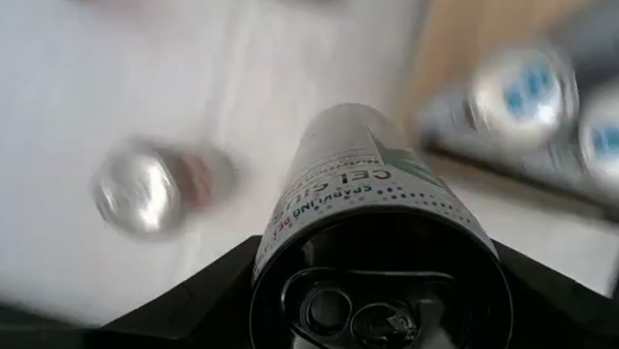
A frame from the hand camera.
Tell me how far into the scene the spot at (x=251, y=208) sits, measured from the camera. In millimetres, please. Digits only.

372

Work out how far the spot at (x=0, y=14) is from the camera's viewpoint. In millimetres, please. Digits only.

365

Check whether the distance from the camera to the spot at (x=2, y=258) exceeds 220 mm.

Yes

How far into the scene is the spot at (x=350, y=67), counting from the camera (millimetres)? Digits only.

362

What's the straight distance from the spot at (x=251, y=208) over to the spot at (x=238, y=68) (millimetres)? Digits only.

133

Depth reading at the spot at (x=231, y=240) (millimetres)? Digits only.

374

For the log: distance between the spot at (x=350, y=67) and the spot at (x=231, y=240) (millimetres)? Digits only.

200

